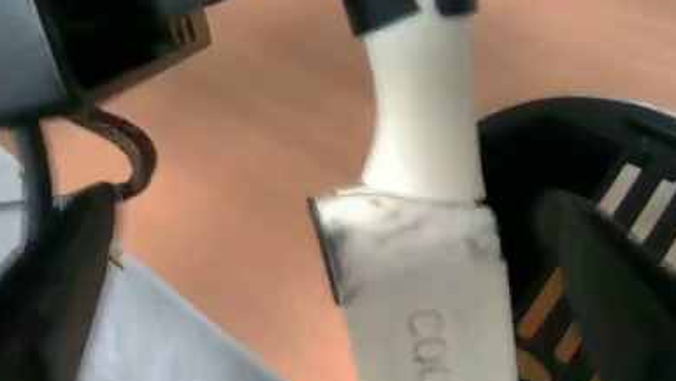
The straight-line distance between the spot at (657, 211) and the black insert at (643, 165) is 0.8 inches.
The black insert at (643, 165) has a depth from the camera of 9.6 inches.
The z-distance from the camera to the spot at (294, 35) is 24.2 inches.
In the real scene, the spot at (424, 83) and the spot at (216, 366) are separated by 50.3 inches, point to point.
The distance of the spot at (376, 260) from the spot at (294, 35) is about 20.3 inches.
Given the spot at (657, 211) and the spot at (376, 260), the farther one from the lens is the spot at (657, 211).
